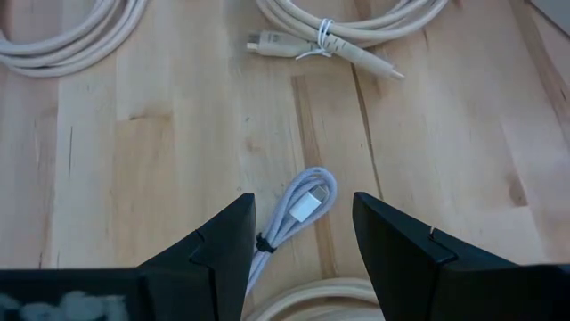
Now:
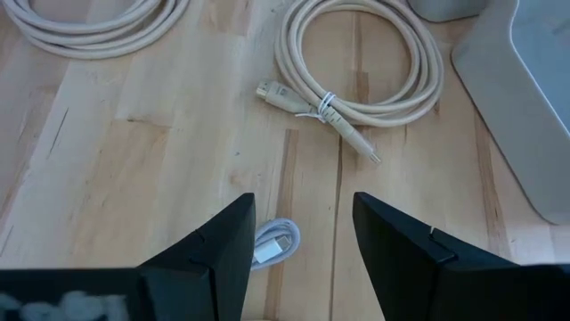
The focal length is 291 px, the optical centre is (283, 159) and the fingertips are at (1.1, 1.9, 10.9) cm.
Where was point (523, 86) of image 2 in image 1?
out of view
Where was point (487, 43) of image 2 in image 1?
out of view
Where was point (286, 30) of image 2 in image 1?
out of view
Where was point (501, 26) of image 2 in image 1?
out of view
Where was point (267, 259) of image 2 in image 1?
[308, 216]
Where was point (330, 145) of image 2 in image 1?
[344, 78]
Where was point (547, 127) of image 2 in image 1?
out of view
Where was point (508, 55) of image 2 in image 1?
out of view
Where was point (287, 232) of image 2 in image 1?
[320, 181]
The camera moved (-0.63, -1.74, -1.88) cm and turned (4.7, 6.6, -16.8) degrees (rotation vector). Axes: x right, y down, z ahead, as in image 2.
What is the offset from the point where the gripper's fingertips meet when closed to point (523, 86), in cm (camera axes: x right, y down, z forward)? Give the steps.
Same point in image 1: out of view, so can't triangulate
Depth ≈ 20.6 cm
Right of the camera ≈ 17.2 cm
Down from the camera ≈ -5.2 cm
From the fingertips = (right, down, depth) - fingertips = (17.2, -5.2, 20.6) - (1.1, 1.9, 10.9) = (16.1, -7.1, 9.7) cm
Is that point where the fingertips would close? no
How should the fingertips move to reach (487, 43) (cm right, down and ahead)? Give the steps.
Same point in image 1: out of view, so can't triangulate
Depth ≈ 22.2 cm
Right of the camera ≈ 15.8 cm
Down from the camera ≈ -9.0 cm
From the fingertips = (right, down, depth) - fingertips = (15.8, -9.0, 22.2) - (1.1, 1.9, 10.9) = (14.7, -10.9, 11.3) cm
Is that point where the fingertips would close? no
